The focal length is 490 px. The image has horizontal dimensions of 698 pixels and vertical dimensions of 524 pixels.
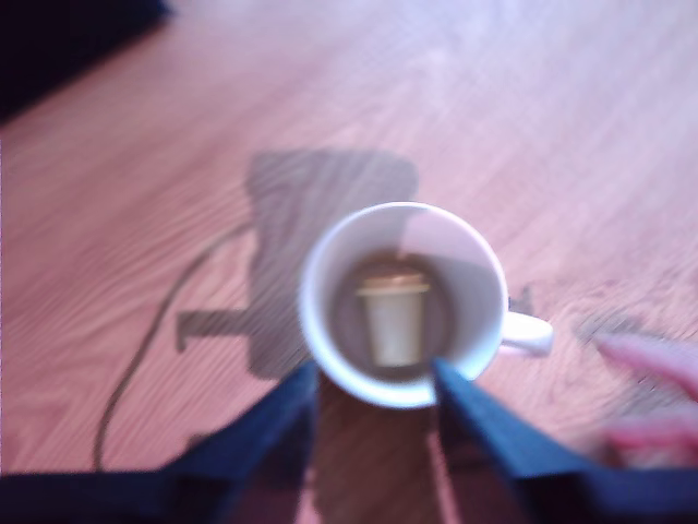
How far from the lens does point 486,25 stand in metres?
0.31

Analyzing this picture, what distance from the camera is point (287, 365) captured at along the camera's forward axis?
0.27 meters

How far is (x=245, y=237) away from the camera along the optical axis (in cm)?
28.4

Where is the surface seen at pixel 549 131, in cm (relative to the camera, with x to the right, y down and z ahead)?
(12.0, -7.9, 29.8)

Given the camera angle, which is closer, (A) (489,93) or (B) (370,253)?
(B) (370,253)

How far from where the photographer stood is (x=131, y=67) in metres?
0.31

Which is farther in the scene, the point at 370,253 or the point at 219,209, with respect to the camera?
the point at 219,209

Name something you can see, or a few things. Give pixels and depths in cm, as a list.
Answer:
- counter (568, 143): 29.6 cm
- mug (328, 348): 20.2 cm

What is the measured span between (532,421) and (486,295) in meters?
0.10

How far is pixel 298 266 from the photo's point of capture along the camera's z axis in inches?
11.05

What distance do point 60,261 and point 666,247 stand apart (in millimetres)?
343

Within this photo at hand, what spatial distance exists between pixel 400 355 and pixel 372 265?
48 millimetres

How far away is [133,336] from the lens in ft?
0.89

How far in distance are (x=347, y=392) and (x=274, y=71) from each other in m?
0.20

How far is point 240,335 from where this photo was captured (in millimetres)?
273

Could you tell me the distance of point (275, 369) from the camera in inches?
10.59

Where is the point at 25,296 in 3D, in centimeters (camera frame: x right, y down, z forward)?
(-17.9, 1.9, 27.7)

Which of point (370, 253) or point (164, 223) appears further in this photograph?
point (164, 223)
